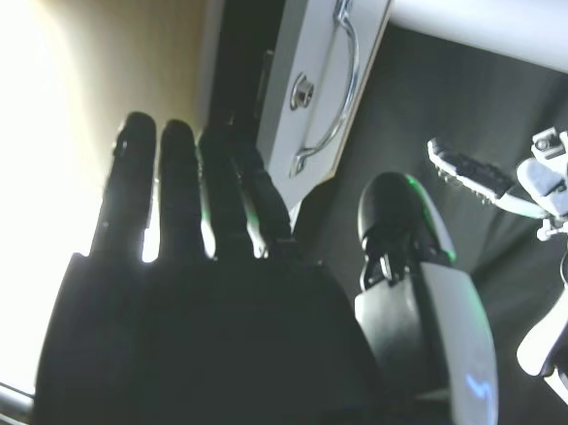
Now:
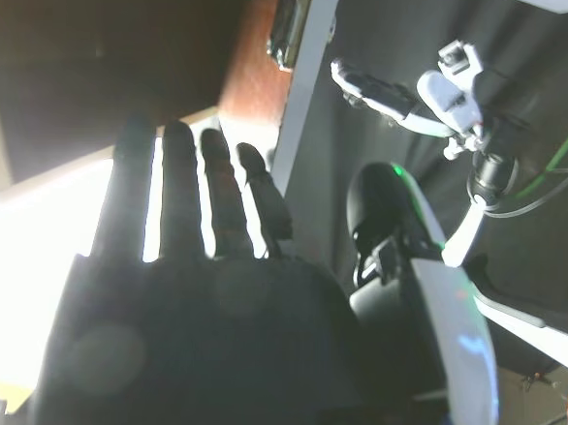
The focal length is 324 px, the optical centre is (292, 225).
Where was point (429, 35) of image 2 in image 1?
[516, 120]
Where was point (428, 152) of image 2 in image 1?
[510, 232]
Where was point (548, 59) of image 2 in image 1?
out of view
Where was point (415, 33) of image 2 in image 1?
[501, 118]
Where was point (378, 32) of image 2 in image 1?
[463, 115]
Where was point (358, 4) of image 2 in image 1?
[445, 90]
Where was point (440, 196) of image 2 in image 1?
[521, 278]
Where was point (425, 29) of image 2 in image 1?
[511, 115]
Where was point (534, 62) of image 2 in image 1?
out of view
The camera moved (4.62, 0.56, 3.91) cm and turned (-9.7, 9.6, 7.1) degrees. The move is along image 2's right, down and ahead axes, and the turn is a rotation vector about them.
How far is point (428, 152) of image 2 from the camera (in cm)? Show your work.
In image 1: (510, 232)
Lens distortion: small
Corrected for the turn = (510, 232) rotated by (9.7, -9.6, -7.1) degrees = (437, 157)
Parallax in x = 437 − 428 = 9 px, too small to triangulate
Estimated depth ≈ 87.6 cm
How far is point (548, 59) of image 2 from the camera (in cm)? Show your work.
In image 1: out of view, so can't triangulate
Estimated depth ≈ 72.8 cm
